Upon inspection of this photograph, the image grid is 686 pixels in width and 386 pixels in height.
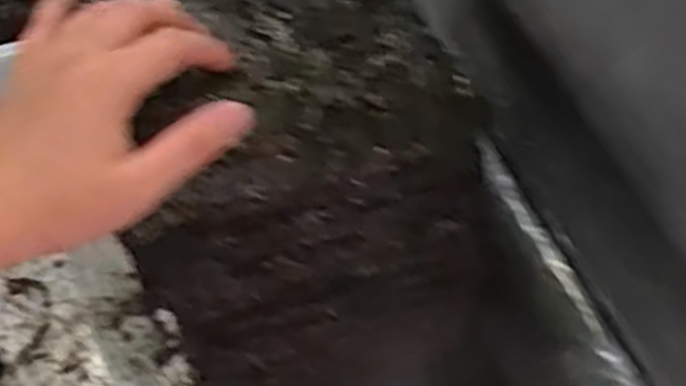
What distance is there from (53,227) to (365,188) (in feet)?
0.525

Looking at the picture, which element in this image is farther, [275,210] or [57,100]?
[275,210]

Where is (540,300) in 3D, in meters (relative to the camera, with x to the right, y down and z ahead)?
(0.121, 0.066, 0.593)

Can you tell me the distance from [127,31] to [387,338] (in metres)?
0.285

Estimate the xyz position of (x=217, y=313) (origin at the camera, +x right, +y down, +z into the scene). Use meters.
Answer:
(-0.073, 0.070, 0.546)

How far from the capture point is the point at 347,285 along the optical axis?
562 mm

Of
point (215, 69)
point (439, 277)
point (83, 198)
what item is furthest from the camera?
point (439, 277)

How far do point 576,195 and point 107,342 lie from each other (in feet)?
1.171

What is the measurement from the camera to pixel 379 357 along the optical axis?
2.078 feet

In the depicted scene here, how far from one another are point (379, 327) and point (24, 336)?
27.6 cm

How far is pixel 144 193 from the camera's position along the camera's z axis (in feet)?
1.357

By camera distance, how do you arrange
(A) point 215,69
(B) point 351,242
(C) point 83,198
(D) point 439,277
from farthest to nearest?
(D) point 439,277 → (B) point 351,242 → (A) point 215,69 → (C) point 83,198

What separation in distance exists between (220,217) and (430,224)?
0.128m

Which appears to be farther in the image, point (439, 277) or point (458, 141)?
point (439, 277)

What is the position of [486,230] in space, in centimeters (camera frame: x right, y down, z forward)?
(8.2, 2.1, 55.0)

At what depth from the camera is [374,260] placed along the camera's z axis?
1.793 feet

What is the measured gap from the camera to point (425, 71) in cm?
49.2

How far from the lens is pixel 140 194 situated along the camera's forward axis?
412 mm

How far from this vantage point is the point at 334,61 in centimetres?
49.0

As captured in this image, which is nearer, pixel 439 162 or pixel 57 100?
pixel 57 100

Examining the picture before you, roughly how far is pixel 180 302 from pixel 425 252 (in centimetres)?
14.4

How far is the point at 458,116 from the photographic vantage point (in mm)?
480

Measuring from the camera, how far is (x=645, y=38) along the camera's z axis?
33.4 centimetres
